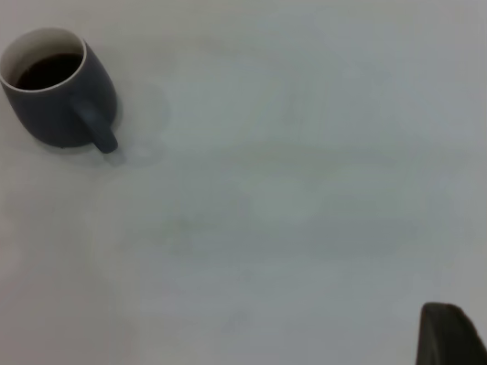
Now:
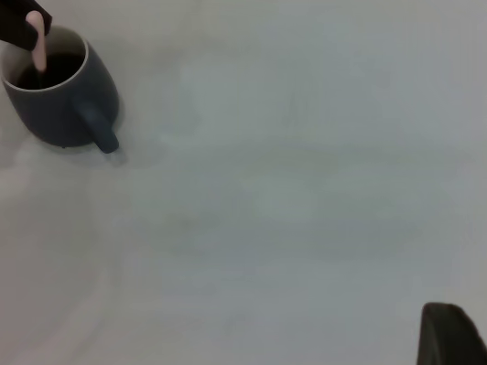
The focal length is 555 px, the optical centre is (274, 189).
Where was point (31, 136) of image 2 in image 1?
[30, 137]
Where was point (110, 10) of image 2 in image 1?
[109, 11]
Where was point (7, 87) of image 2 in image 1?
[5, 87]
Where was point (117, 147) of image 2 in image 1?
[116, 148]
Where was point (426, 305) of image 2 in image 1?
[424, 305]
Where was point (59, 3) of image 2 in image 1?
[58, 4]
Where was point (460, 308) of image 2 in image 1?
[459, 308]
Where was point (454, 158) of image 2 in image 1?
[452, 159]
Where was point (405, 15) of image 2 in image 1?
[404, 15]
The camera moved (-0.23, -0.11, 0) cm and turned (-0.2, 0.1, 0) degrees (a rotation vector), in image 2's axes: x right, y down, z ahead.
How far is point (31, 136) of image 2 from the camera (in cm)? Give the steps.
Match in image 1: (30, 137)
Lens distortion: small
Without the rotation = (30, 137) rotated by (0.2, -0.1, 0) degrees = (29, 135)
Disparity in x = 29 - 31 = -2 px, too small to triangulate
Estimated depth ≈ 56.6 cm
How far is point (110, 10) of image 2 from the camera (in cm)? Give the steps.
Match in image 1: (109, 11)
Lens distortion: small
Without the rotation = (109, 11) rotated by (0.2, -0.1, 0) degrees = (108, 9)
Disparity in x = 108 - 110 = -2 px, too small to triangulate
Estimated depth ≈ 65.1 cm
